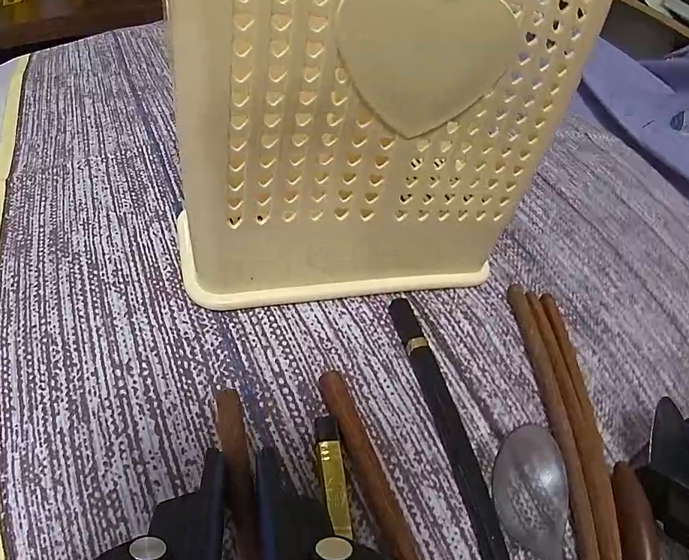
Operator: Is the gap between the camera and the chopstick at (230,438) smaller than 6 cm? True or false?
Robot: false
Operator: Estimate depth: the spot at (13,335). (Unit: cm)
Robot: 13.3 cm
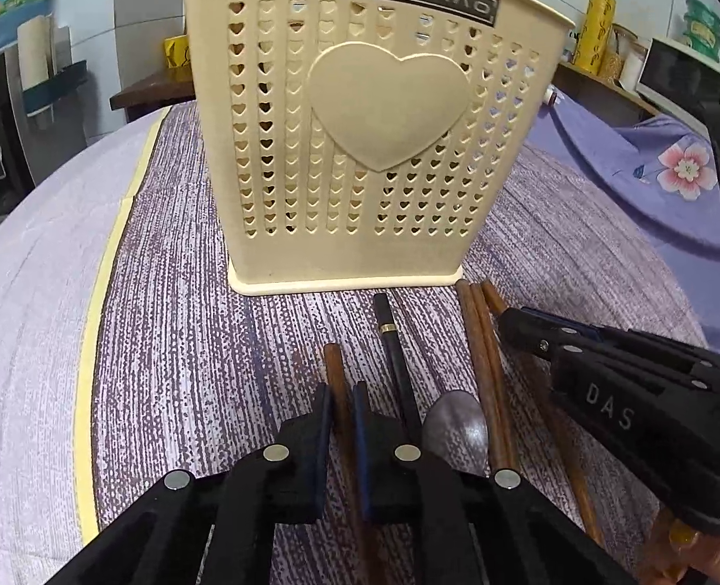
Operator: Is the gap between the camera and the spot at (96,186) smaller than 11 cm? True or false?
Robot: false
Operator: Estimate depth: the spot at (412,148). (Unit: cm)
Robot: 11.2 cm
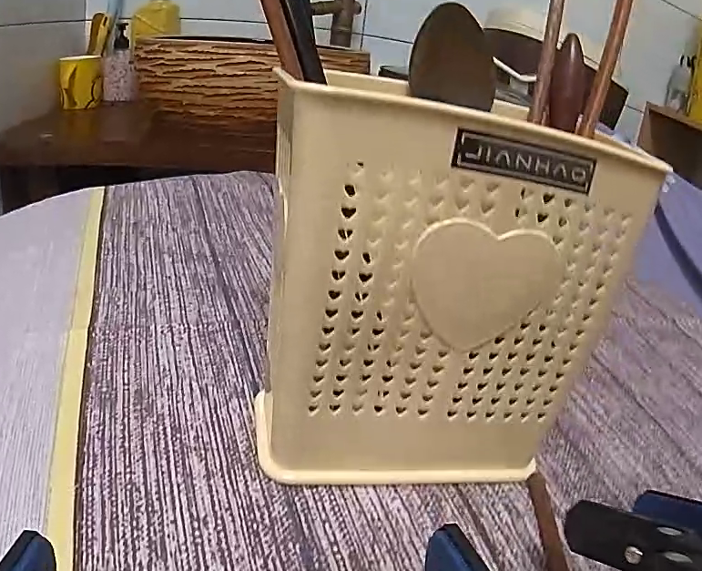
Operator: Is the gap between the camera and the caddy at (452,280) smaller than 30 cm? True or false?
Robot: true
Operator: Estimate depth: the spot at (331,399). (Unit: cm)
Robot: 20.4 cm
